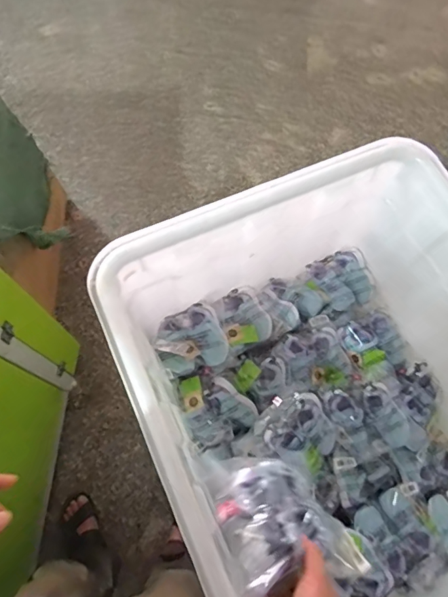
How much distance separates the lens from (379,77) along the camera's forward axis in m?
1.856

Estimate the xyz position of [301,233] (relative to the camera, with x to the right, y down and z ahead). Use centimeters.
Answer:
(18.5, -15.7, 106.3)

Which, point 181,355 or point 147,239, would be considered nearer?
point 147,239

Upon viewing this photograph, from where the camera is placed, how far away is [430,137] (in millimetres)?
1756

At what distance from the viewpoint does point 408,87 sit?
1844 millimetres

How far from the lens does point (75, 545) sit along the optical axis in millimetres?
1147

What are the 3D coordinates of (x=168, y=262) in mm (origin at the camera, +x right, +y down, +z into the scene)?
(-111, -73, 889)

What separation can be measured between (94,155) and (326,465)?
4.369 ft

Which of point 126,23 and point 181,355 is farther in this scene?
point 126,23

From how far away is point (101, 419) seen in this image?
1.326 meters

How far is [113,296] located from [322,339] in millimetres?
563

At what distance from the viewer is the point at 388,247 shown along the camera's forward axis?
108.3cm

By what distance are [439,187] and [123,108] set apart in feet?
4.259

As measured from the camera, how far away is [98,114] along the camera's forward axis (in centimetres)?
171.8

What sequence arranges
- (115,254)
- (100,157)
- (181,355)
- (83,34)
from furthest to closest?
1. (83,34)
2. (100,157)
3. (181,355)
4. (115,254)

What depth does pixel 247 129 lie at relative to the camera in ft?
5.680

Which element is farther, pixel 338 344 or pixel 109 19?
pixel 109 19

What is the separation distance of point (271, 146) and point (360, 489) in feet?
4.018

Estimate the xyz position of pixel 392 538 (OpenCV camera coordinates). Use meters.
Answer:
(0.385, 0.551, 1.012)

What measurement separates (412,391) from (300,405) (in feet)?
0.921

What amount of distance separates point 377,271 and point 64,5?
70.78 inches

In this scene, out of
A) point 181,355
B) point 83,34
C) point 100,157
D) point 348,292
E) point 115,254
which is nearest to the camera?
point 115,254

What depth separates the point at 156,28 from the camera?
72.97 inches
